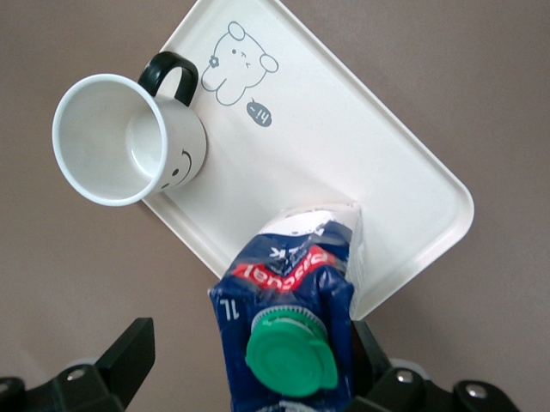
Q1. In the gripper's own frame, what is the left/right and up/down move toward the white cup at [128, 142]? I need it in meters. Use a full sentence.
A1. To line the gripper up with the white cup at [128, 142] in its own frame, it should move 0.13 meters left and 0.10 meters up.

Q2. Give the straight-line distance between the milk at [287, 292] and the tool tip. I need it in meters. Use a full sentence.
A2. From the end effector fingertips to the milk at [287, 292] it is 0.04 meters.

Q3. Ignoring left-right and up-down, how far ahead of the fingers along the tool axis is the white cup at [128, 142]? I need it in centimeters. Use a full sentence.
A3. The forward offset of the white cup at [128, 142] from the gripper's fingertips along the approach axis is 17 centimeters.

